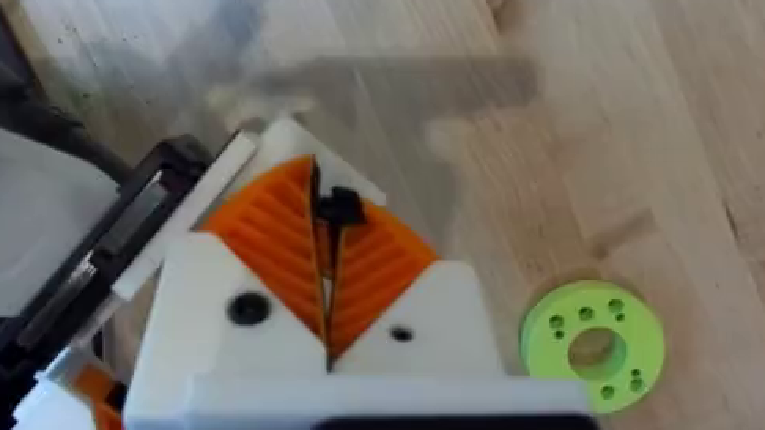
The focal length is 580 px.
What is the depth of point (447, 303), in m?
0.152
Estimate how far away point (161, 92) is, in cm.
38.3
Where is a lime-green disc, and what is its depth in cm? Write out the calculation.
Position in the image: (587, 306)
Edges: (534, 307), (658, 377)
Apparent size = √((658 − 534)² + (377 − 307)²) = 142 px
Actual size ≈ 9.3 cm
Depth = focal length × actual size / apparent size = 580 × 9.3 / 142 = 38.0 cm
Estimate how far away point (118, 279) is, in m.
0.198
